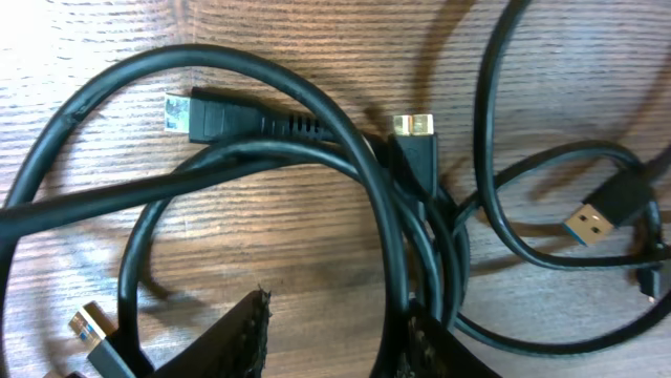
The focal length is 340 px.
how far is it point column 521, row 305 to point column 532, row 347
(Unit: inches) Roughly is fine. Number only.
1
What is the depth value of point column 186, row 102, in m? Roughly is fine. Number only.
0.09
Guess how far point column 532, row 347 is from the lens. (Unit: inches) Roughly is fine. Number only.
6
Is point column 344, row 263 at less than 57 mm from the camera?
No
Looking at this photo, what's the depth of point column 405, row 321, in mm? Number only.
85
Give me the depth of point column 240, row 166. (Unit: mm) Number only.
94
